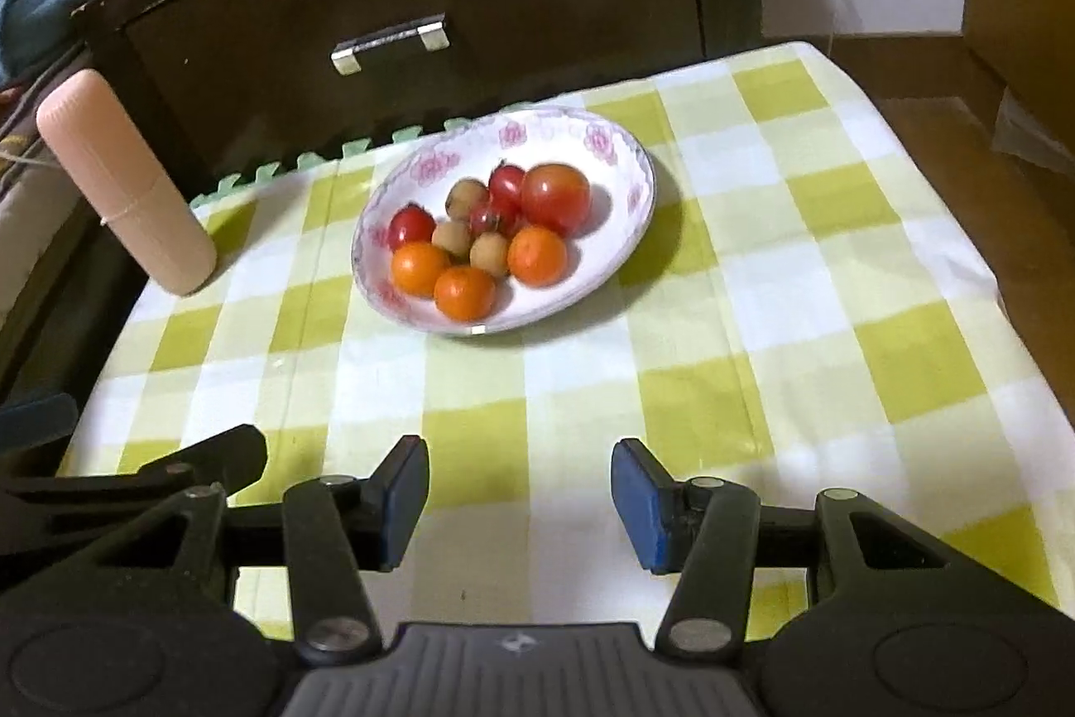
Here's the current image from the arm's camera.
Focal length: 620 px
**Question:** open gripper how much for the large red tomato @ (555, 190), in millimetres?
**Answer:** 39mm.

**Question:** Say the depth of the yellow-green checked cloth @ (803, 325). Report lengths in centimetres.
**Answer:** 28.9cm.

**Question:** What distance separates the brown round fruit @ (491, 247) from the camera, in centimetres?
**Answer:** 34.6cm.

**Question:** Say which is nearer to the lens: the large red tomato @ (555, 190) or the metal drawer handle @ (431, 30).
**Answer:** The large red tomato.

